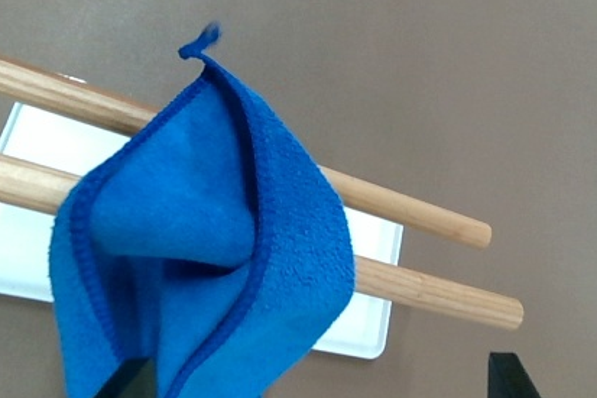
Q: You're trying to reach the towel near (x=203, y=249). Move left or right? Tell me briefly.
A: Pretty sure it's left.
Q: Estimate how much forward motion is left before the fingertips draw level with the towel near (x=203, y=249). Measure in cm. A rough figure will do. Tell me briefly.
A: Approx. 3cm.
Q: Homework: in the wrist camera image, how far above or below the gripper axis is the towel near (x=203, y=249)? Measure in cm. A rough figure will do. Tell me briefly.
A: You need 3cm up.
